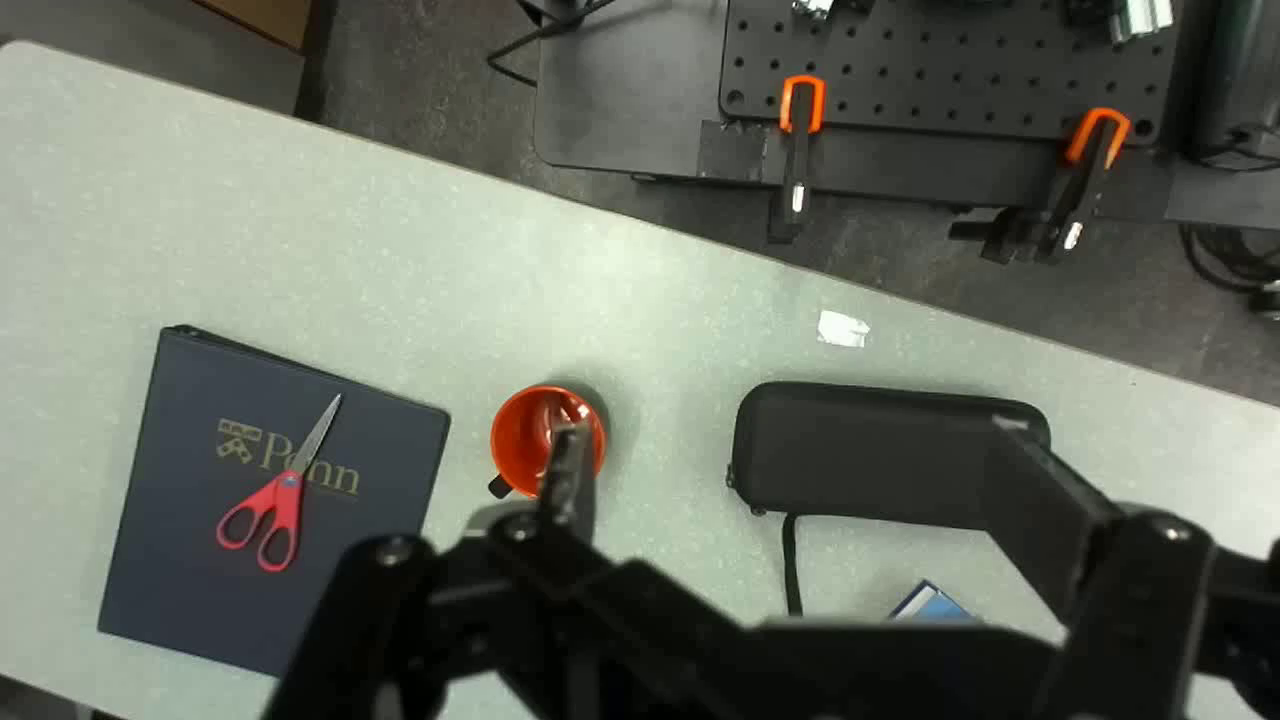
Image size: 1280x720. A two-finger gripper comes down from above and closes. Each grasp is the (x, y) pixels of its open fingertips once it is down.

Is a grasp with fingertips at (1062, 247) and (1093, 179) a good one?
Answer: No

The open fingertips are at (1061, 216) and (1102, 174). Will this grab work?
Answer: No

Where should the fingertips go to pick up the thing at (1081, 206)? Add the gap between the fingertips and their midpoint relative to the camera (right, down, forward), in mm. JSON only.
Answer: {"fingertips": [[1057, 167], [1113, 184]], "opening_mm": 40, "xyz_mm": [318, -133, 528]}

